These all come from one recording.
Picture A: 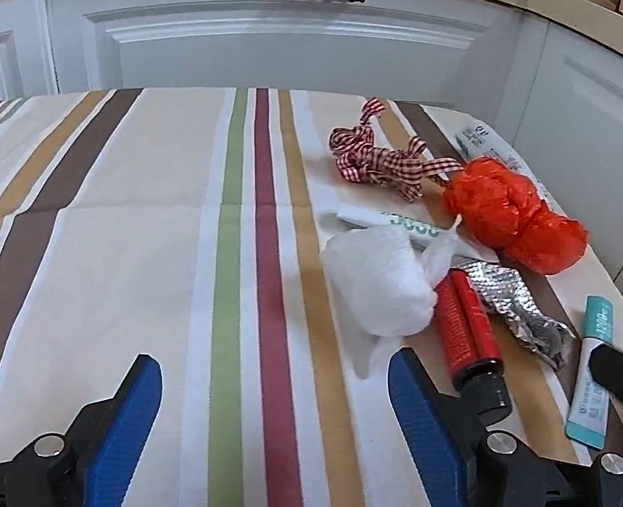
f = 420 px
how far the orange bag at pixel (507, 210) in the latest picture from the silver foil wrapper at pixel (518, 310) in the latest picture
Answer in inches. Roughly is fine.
2 inches

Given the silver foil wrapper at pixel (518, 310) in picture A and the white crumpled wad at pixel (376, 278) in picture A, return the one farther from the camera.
the silver foil wrapper

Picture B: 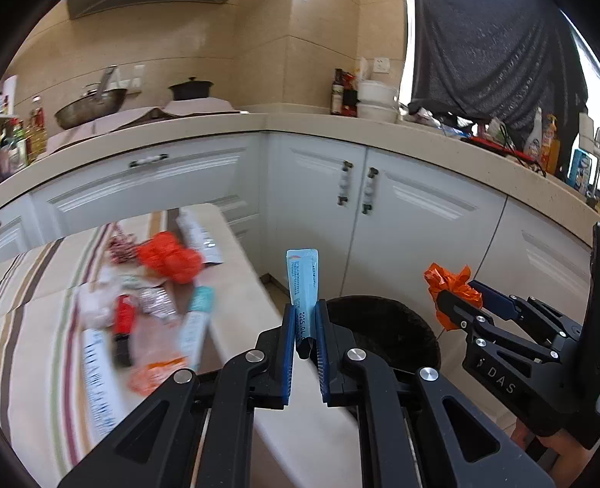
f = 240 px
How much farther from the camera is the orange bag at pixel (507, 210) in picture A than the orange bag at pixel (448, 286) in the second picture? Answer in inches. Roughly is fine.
2 inches

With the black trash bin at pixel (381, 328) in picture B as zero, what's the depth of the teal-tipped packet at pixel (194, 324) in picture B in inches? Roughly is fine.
-12 inches

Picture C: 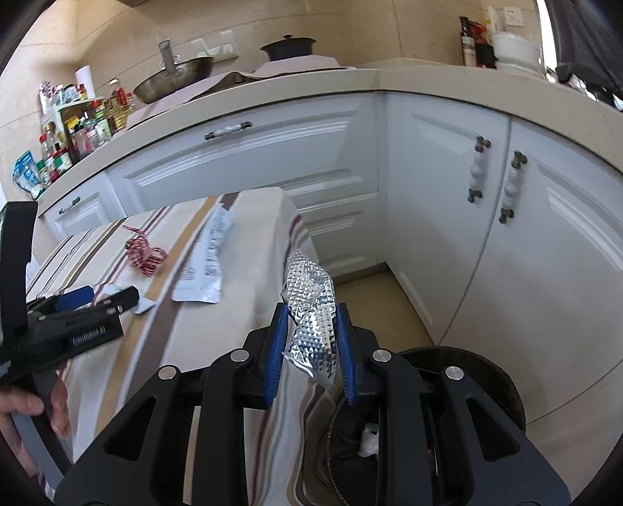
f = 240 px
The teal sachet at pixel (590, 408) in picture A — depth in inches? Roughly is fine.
6 inches

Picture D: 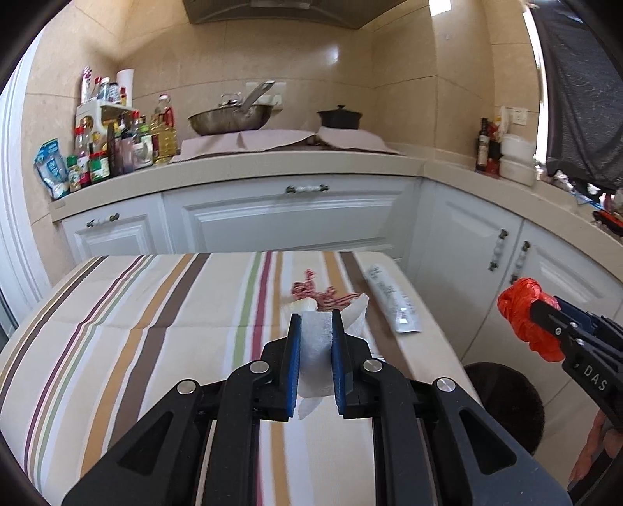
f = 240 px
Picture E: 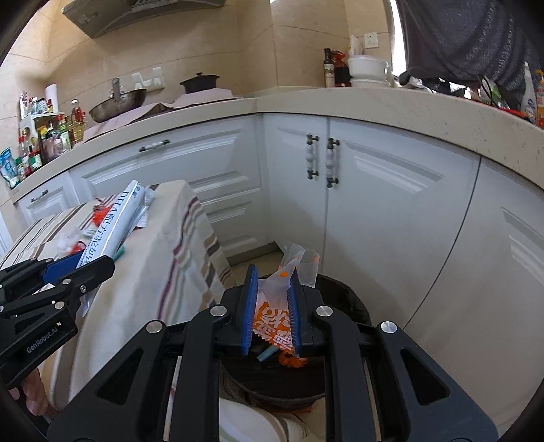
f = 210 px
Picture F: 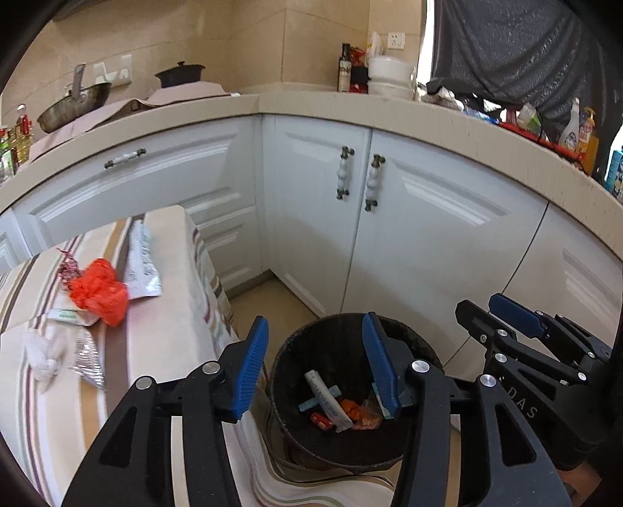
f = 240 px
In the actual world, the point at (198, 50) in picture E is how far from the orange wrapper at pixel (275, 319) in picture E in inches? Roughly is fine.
55 inches

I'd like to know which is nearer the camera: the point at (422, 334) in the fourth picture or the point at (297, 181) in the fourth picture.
the point at (422, 334) in the fourth picture

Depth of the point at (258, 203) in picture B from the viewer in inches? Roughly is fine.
34 inches

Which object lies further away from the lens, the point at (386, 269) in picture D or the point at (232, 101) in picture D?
the point at (232, 101) in picture D

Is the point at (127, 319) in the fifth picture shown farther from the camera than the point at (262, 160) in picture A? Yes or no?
no

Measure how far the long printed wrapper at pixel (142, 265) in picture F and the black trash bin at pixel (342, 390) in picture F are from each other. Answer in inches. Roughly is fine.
16 inches

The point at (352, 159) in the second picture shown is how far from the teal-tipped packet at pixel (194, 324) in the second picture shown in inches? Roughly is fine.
20 inches

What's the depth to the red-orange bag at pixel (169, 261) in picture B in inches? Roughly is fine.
8 inches

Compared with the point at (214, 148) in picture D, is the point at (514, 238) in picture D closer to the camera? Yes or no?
yes

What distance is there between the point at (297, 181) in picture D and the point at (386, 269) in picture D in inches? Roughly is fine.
14 inches

